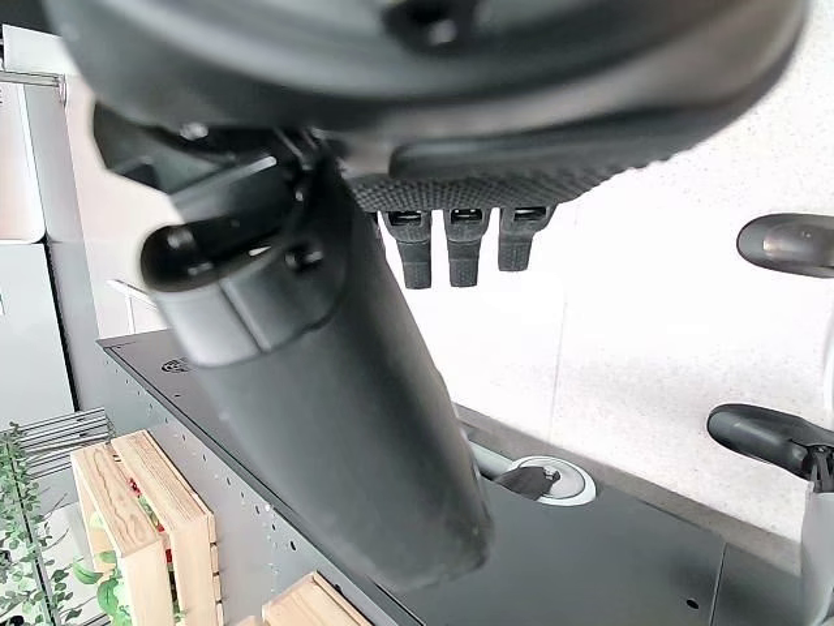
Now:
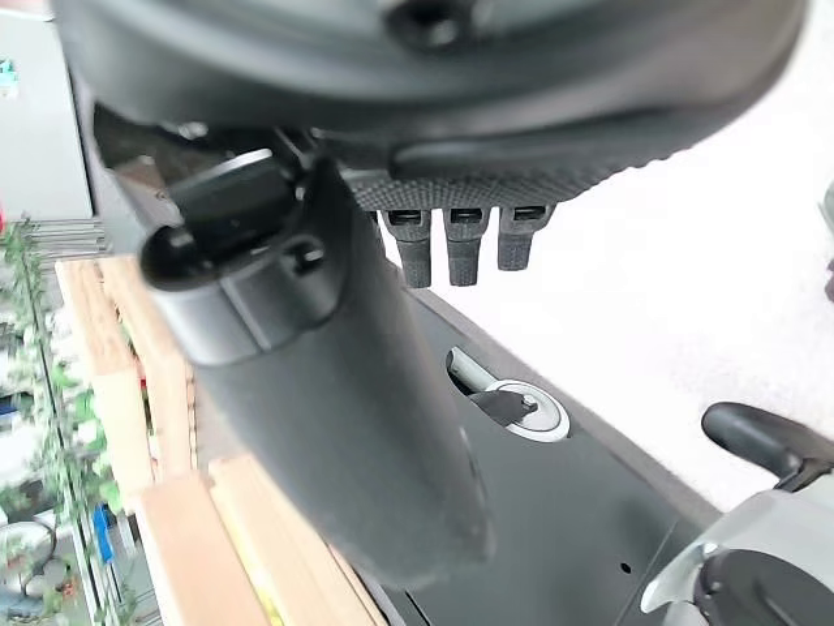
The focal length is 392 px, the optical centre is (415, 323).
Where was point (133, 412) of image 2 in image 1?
[161, 589]
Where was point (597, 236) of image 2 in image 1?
[557, 311]
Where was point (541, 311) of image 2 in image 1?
[532, 385]
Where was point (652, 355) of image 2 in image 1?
[639, 398]
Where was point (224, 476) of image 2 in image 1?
[278, 618]
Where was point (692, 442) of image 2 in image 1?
[707, 469]
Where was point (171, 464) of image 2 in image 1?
out of view
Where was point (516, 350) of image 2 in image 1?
[522, 427]
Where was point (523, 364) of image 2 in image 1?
[532, 439]
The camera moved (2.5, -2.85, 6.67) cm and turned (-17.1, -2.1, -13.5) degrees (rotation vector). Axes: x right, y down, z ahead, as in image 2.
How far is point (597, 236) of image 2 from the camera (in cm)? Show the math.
Same point in image 1: (557, 311)
Lens distortion: small
Corrected for the turn = (557, 311) rotated by (17.1, 2.1, 13.5) degrees = (593, 228)
Disparity in y = 228 − 236 = -8 px, too small to triangulate
Estimated depth ≈ 54.5 cm
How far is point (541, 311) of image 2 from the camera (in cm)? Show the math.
Same point in image 1: (532, 385)
Lens distortion: small
Corrected for the turn = (532, 385) rotated by (17.1, 2.1, 13.5) degrees = (542, 296)
Disparity in y = 296 − 311 = -15 px
Pixels from centre = 296 − 323 = -27 px
Depth = (focal length × move down − pixels from centre × move ahead) ÷ disparity = (392 × (-2.85) − (-27) × 6.67) ÷ (-15) = (-1117.2 − (-180.09)) ÷ (-15) = -937.11 ÷ (-15) = 62.5 cm
